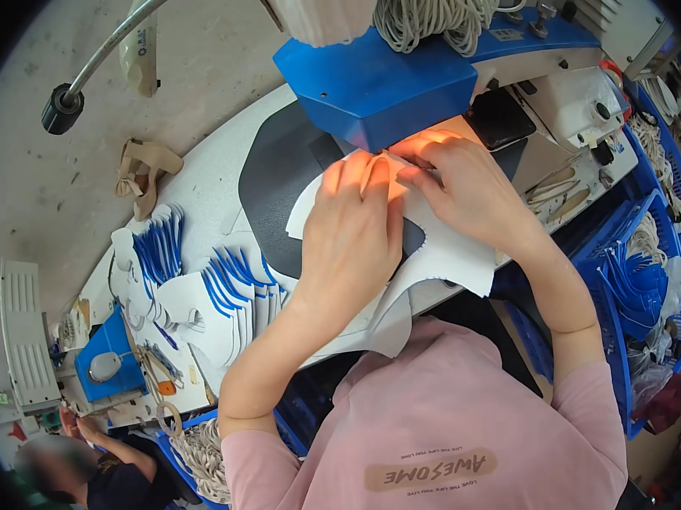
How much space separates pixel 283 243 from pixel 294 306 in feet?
0.250

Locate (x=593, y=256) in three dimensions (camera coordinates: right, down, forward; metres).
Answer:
(0.588, -0.005, 0.391)

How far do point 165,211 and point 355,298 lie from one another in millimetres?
513

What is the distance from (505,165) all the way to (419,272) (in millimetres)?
148

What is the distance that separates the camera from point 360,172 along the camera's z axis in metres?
0.199

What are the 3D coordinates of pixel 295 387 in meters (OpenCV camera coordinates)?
(-0.141, 0.408, 0.728)

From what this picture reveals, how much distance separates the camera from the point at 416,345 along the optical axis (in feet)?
1.358

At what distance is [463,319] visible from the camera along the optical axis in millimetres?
488

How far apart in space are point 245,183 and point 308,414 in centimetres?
68.5

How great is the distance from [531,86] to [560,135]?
0.068 m

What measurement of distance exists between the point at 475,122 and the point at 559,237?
30.71 inches

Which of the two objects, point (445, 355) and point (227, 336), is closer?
point (445, 355)

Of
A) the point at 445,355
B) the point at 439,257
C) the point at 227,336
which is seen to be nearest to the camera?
the point at 439,257

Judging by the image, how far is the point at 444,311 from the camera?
490 mm

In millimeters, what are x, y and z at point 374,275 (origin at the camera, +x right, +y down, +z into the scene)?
(25, 15, 191)

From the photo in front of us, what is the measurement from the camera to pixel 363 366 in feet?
1.375

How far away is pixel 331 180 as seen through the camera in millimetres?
204

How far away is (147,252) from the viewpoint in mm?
434

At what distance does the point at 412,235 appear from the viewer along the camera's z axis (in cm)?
22.4

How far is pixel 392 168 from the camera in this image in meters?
0.231

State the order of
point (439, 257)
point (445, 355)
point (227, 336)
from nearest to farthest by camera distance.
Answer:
point (439, 257) < point (445, 355) < point (227, 336)
